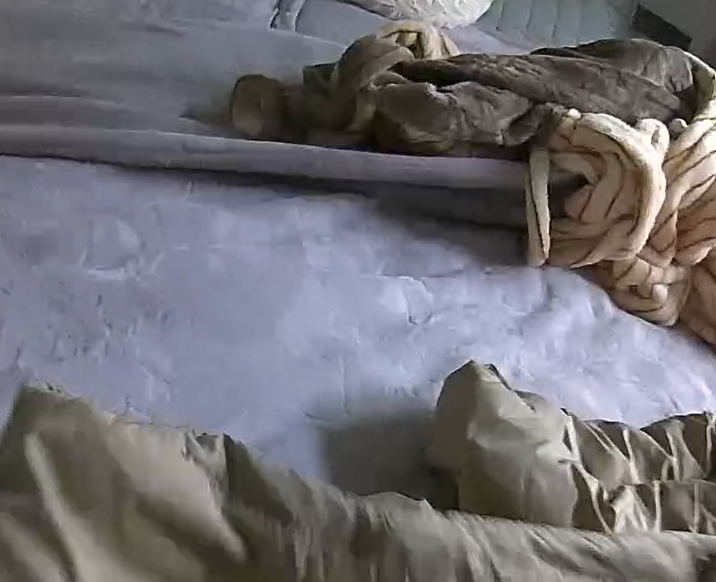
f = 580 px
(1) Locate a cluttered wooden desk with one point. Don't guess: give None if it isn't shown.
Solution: None
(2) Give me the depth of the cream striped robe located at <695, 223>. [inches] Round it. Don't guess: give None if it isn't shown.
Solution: 19 inches.
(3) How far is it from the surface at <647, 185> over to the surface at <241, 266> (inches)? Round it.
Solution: 12 inches.
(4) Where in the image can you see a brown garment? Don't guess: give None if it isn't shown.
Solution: <459, 91>
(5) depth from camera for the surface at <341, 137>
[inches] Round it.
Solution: 19 inches.
